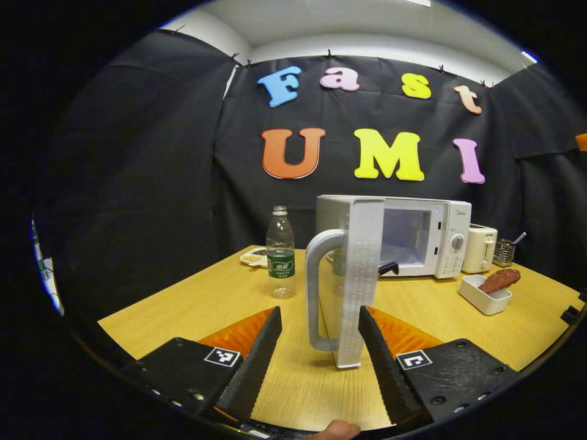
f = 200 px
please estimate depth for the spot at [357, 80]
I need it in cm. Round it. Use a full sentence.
The distance from the camera to the spot at [357, 80] is 79 centimetres.

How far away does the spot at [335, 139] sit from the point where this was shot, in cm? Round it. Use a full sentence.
The spot at [335, 139] lies at roughly 83 centimetres from the camera.

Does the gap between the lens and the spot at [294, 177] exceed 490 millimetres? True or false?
True

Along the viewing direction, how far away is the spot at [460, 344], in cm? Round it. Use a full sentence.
The range from the camera to the spot at [460, 344] is 5 centimetres.

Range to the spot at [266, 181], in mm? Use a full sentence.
From the viewpoint of this photo, the spot at [266, 181] is 872 millimetres away.

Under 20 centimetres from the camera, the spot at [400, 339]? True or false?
True

